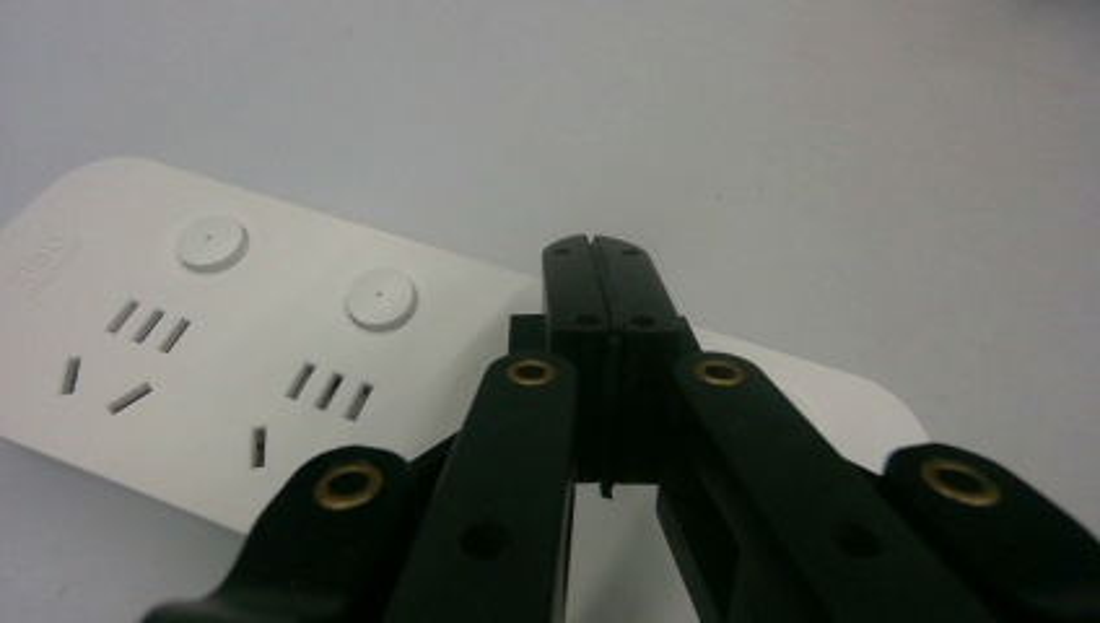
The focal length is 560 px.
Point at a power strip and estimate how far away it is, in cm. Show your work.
Position in the image: (239, 333)
Edges: (197, 512), (289, 206)
Apparent span = sqrt((289 - 197)**2 + (512 - 206)**2) = 320 px
True span ~ 6.8 cm
Depth = focal length * true span / apparent span = 560 * 6.8 / 320 = 11.9 cm
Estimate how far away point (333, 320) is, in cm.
11.7
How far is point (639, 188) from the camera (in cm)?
17.8
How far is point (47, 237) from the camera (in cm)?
12.4
